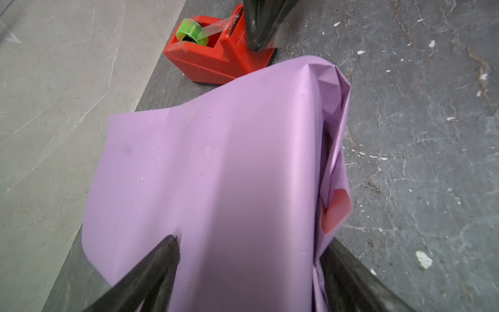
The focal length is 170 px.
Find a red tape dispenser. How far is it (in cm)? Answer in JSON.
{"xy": [207, 49], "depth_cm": 21.4}
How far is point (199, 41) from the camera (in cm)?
22.4
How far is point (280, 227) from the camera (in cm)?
6.8
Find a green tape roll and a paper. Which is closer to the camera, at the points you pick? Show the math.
Green tape roll: at (189, 28), depth ≈ 22.2 cm
Paper: at (210, 168), depth ≈ 10.0 cm
Depths: 10.0 < 22.2
Closer: paper
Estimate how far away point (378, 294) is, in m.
0.054
